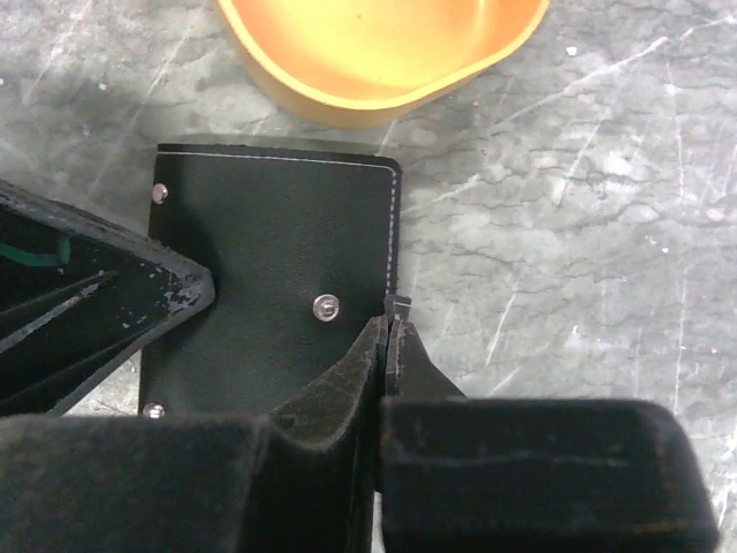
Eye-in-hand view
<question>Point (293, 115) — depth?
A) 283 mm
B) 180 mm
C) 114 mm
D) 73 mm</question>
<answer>B) 180 mm</answer>
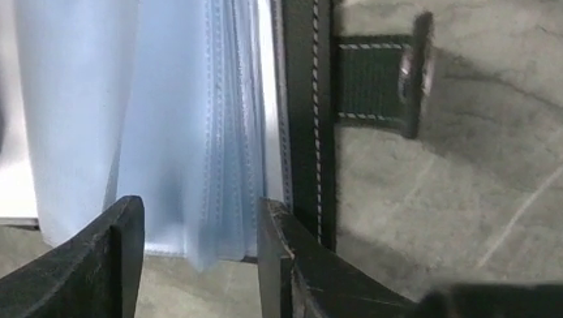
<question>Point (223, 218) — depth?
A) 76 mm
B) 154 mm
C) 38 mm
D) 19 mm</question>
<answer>B) 154 mm</answer>
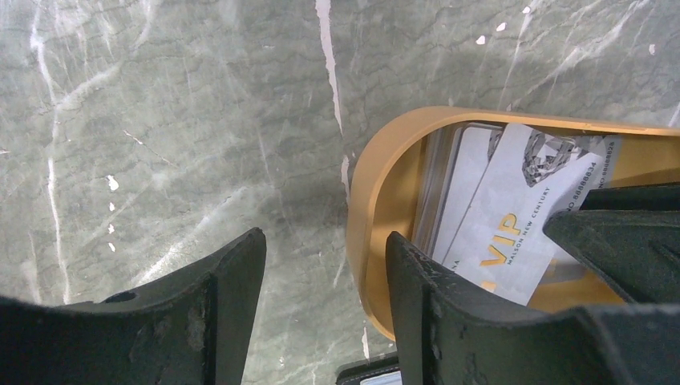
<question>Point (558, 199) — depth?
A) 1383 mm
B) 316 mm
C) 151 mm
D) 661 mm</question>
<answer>C) 151 mm</answer>
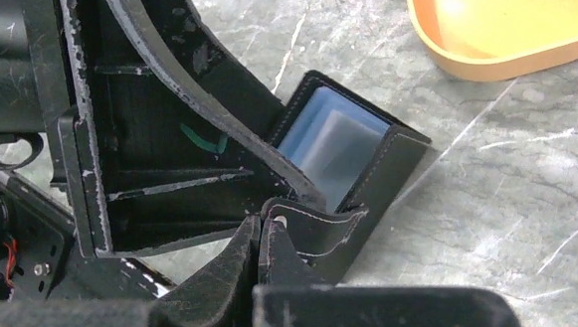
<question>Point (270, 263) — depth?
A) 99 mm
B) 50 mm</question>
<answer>A) 99 mm</answer>
